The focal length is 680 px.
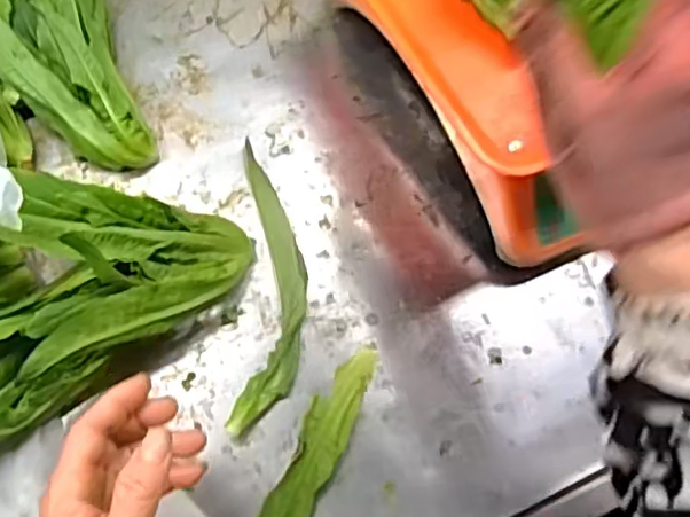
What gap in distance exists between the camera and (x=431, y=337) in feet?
1.820

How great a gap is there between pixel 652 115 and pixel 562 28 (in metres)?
0.053

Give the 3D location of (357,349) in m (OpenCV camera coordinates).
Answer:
(0.005, 0.069, 0.533)

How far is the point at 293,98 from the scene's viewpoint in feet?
1.913

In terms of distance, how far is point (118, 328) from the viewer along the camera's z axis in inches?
17.57

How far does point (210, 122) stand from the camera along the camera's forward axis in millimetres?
564

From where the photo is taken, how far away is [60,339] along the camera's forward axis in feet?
1.370

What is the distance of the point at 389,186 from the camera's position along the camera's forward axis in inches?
22.59

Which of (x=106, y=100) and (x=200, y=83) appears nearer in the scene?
(x=106, y=100)

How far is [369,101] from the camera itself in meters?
0.592

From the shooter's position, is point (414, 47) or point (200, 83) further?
point (200, 83)

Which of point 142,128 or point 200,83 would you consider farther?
point 200,83

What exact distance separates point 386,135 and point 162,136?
0.626 feet

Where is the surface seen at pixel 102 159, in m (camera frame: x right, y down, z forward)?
(-0.198, -0.081, 0.524)

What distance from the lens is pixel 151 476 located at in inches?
12.49

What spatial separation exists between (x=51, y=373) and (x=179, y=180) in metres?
0.191

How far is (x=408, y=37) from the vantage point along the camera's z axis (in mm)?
479

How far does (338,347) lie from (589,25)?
0.958 ft

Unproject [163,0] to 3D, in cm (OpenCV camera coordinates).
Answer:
(-16.5, -23.4, 58.5)

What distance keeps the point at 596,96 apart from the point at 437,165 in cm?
28.1

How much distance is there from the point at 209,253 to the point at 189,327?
0.213 ft
